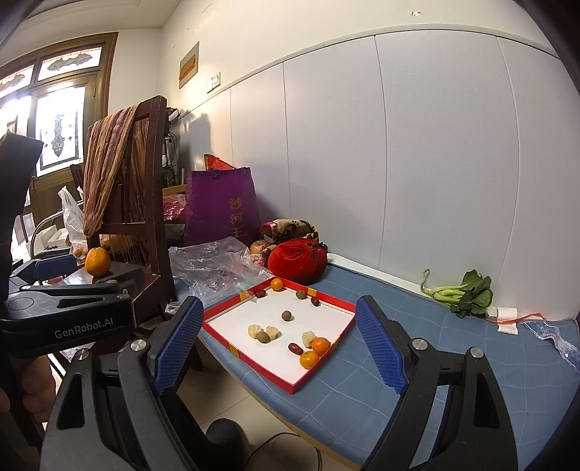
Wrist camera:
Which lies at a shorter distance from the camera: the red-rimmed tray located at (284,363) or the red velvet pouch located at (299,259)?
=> the red-rimmed tray
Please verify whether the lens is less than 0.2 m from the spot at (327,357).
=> no
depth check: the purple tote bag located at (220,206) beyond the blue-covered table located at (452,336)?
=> yes
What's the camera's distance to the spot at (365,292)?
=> 0.561 m
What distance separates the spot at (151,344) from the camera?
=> 0.073 m
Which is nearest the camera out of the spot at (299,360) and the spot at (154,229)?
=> the spot at (299,360)
